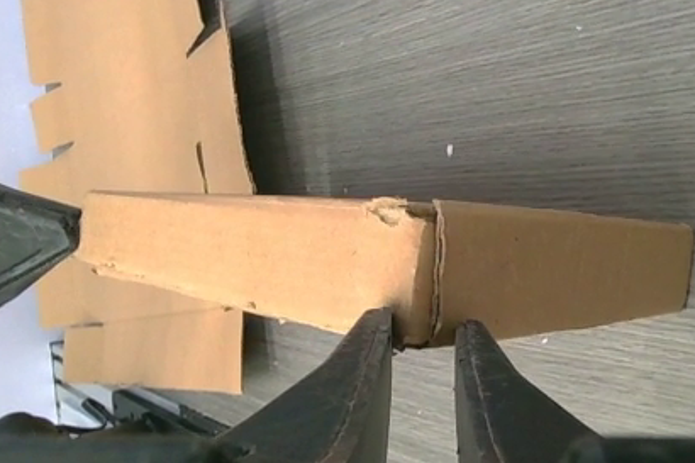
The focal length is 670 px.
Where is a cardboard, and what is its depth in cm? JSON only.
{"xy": [314, 262], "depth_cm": 16.3}
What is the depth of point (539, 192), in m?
0.274
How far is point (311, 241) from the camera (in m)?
0.164
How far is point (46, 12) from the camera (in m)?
0.646
